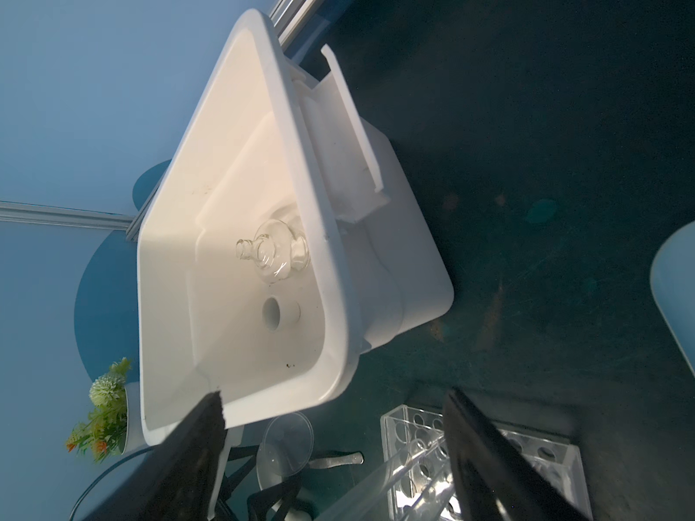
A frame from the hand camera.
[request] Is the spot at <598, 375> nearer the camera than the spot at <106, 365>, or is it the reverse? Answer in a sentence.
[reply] The spot at <598, 375> is the nearer one.
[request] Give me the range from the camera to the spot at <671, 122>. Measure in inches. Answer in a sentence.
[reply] It's 7.1 inches away.
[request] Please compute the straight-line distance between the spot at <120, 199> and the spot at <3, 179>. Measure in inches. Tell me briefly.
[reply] Straight line: 8.0 inches.
